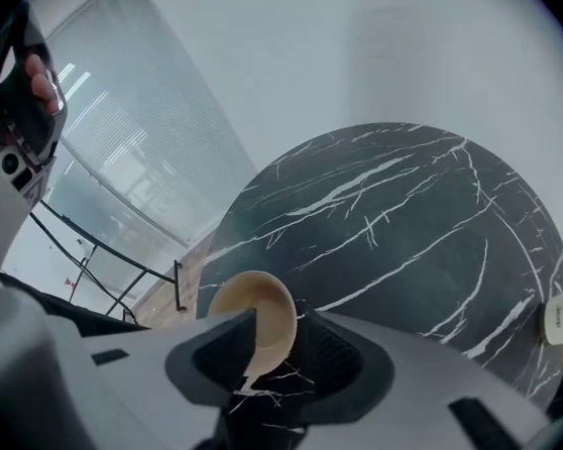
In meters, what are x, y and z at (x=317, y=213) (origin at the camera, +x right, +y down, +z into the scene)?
(0.062, -0.020, 0.260)

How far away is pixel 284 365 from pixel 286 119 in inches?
39.00

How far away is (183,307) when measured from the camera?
1088mm

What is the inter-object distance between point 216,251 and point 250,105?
99.8 cm

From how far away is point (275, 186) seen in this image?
350mm

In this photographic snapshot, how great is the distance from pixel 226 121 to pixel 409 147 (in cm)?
125.7

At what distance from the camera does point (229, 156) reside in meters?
1.238

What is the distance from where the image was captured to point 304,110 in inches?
25.93

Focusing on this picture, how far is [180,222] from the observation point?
135.3 centimetres

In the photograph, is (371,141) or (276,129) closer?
(371,141)

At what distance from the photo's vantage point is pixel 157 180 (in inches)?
41.76

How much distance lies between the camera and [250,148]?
1.225 m

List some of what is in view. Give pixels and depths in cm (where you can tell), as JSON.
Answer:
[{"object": "tan bowl", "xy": [254, 303]}, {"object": "black marble tabletop", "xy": [410, 209], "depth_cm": 19.9}]

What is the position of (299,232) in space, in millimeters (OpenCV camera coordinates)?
(29, 12, 250)

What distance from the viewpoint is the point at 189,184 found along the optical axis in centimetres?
120.8

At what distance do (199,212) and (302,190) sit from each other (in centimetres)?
138.0

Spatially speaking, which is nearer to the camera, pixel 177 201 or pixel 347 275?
pixel 347 275

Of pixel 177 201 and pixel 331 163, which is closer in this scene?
pixel 331 163
